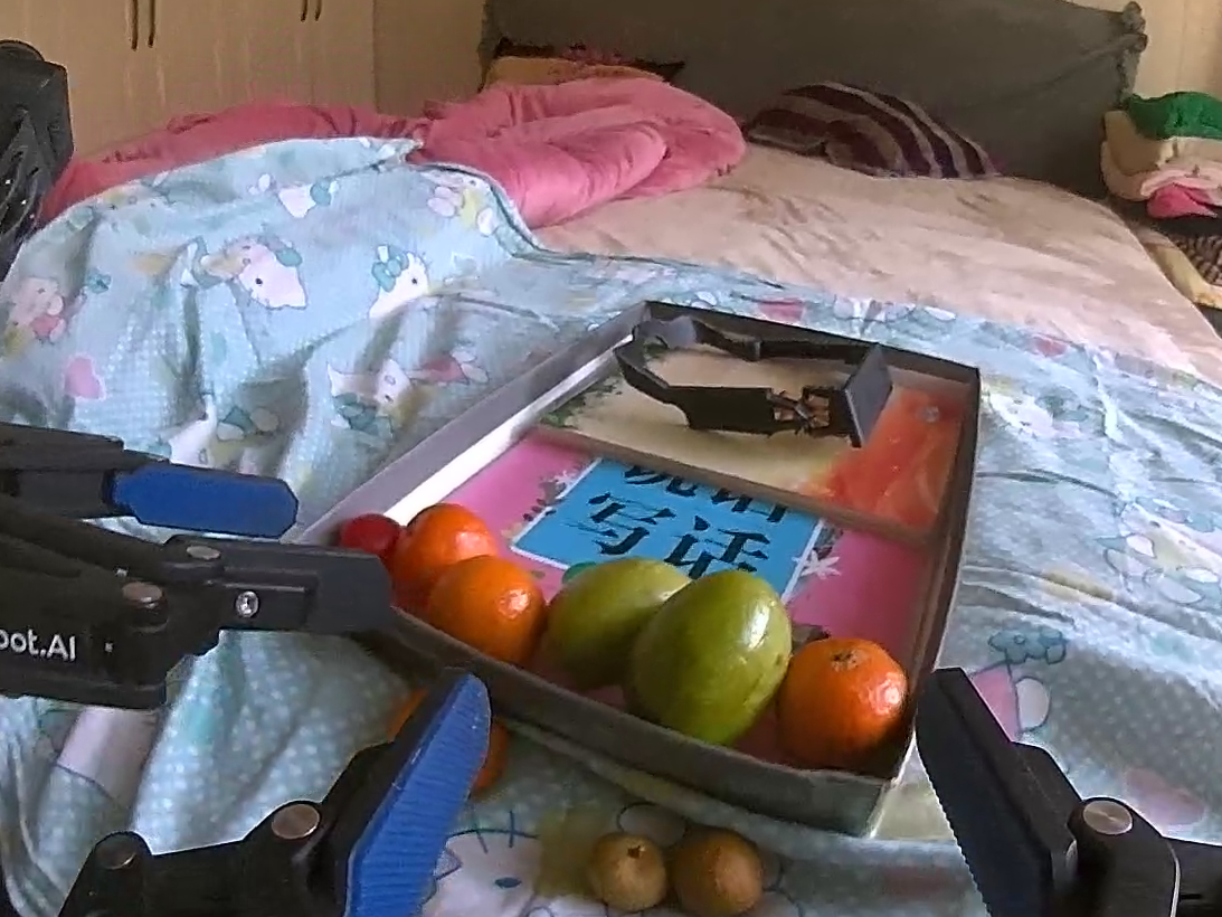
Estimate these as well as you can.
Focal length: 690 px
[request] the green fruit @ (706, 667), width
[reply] Roughly 0.040 m.
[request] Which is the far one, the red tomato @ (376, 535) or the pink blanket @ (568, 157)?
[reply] The pink blanket.
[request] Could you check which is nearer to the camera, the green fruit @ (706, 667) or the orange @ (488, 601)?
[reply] The green fruit.
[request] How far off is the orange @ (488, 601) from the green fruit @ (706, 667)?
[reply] Roughly 0.075 m.
